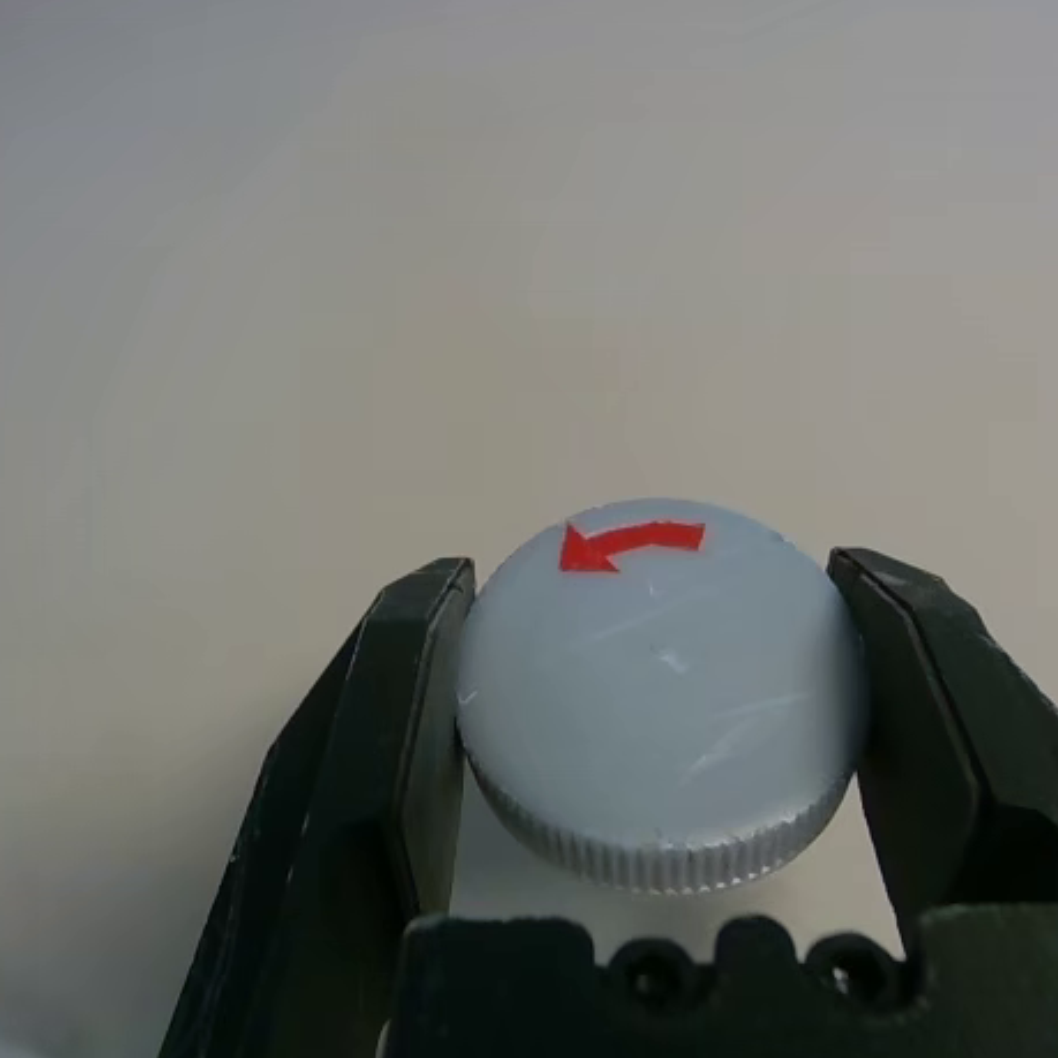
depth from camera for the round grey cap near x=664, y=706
Approximately 0.100 m
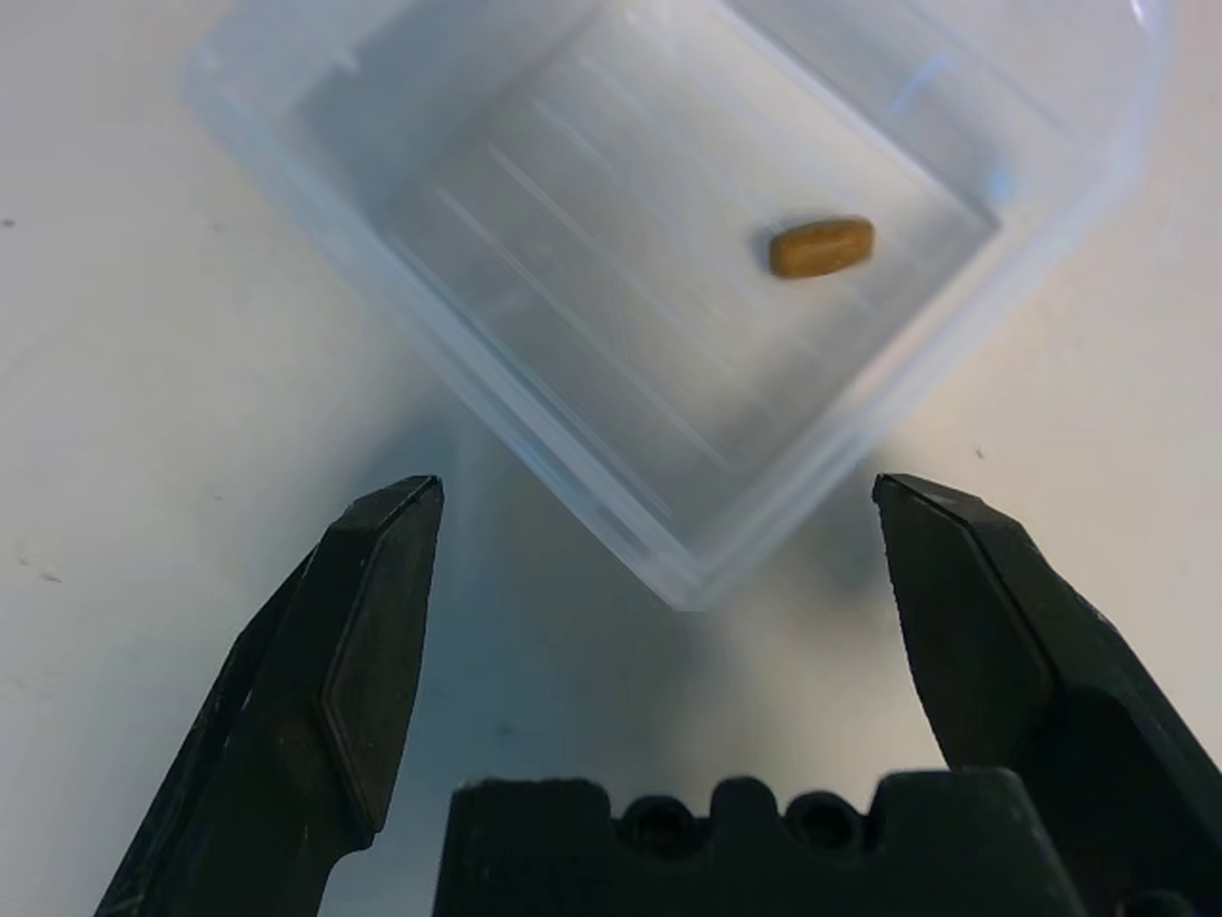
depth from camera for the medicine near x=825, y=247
Approximately 0.142 m
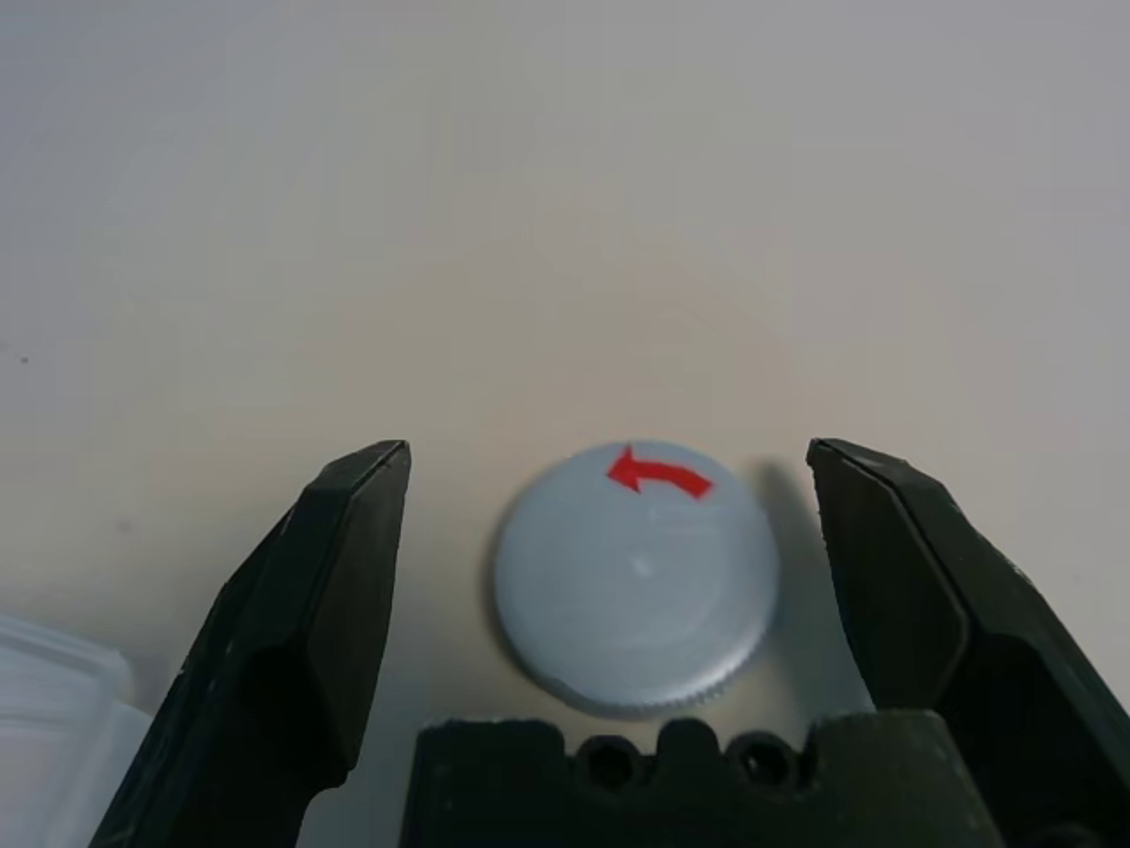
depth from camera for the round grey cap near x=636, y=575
Approximately 0.125 m
